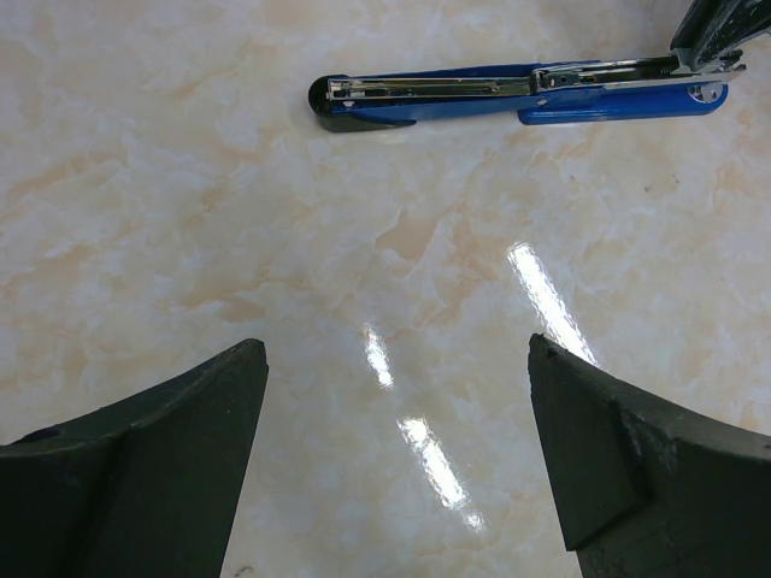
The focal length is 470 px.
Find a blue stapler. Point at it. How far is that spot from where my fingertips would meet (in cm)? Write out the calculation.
Where the fingertips would meet: at (394, 350), depth ≈ 14.9 cm
Blue stapler: at (683, 83), depth ≈ 30.9 cm
Ahead = object depth − fingertip depth = 30.9 − 14.9 = 16.0 cm
Right of the fingertips ≈ 19.3 cm
Down from the fingertips ≈ -15.6 cm
Distance = √(ahead² + right² + down²) = √(16.0² + 19.3² + (-15.6)²) = 29.5 cm
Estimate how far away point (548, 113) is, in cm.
31.2
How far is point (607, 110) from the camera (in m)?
0.316
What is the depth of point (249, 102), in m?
0.300
